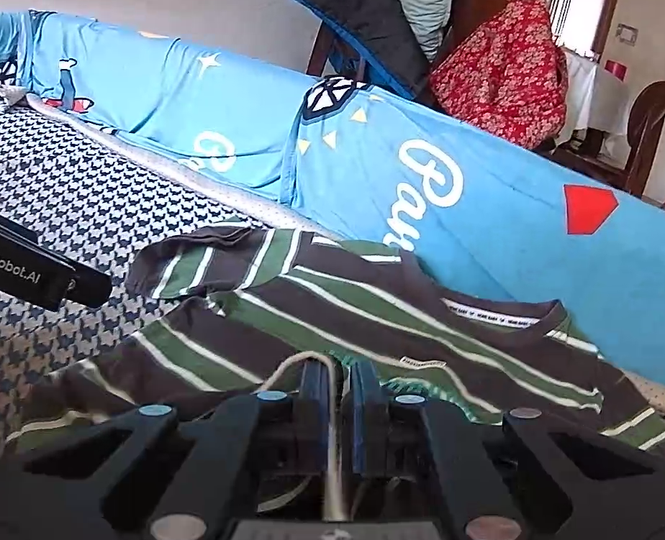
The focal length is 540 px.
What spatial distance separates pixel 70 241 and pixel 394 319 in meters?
0.336

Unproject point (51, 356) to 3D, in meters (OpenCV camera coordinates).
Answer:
(-0.210, 0.067, 0.360)

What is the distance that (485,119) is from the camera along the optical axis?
1380mm

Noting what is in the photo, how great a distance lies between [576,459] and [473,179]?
1.681 ft

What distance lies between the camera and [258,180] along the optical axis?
0.670 m

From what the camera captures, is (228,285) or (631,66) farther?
(631,66)

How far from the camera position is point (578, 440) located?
7.6 centimetres

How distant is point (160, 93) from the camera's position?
744 mm

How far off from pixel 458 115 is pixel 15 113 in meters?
1.201

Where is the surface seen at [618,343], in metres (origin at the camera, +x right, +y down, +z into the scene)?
(0.291, 0.077, 0.489)

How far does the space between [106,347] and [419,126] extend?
1.344 feet

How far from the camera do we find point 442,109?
1.588m

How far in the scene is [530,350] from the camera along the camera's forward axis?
19.01 inches

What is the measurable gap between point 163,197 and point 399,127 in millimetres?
297

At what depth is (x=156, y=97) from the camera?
29.45 inches

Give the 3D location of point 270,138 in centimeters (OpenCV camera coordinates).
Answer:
(-7.8, -16.6, 66.1)

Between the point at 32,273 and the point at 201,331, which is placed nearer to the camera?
the point at 32,273

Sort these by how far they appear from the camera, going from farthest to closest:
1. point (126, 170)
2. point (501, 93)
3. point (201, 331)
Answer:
point (501, 93), point (126, 170), point (201, 331)

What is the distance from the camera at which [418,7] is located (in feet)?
4.911

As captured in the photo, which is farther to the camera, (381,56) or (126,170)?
(381,56)

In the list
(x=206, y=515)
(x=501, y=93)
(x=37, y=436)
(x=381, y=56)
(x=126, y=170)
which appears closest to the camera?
(x=206, y=515)

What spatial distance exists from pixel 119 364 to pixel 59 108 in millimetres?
684

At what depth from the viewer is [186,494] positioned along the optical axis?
0.064 meters
